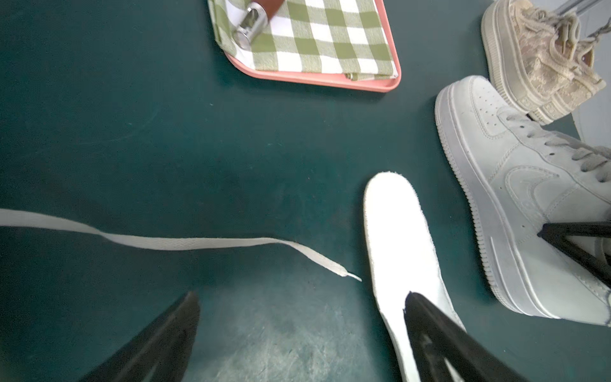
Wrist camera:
If the camera's axes are x forward, y left, z up, what are the coordinates of the shoe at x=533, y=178 relative to the camera, in cm?
(22.7, -24.5, 0.8)
